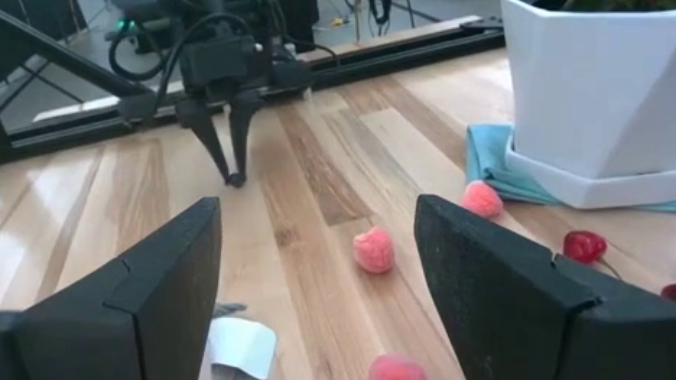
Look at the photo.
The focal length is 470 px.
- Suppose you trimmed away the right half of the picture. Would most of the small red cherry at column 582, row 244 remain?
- No.
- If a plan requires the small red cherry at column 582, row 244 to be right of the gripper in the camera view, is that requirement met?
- Yes.
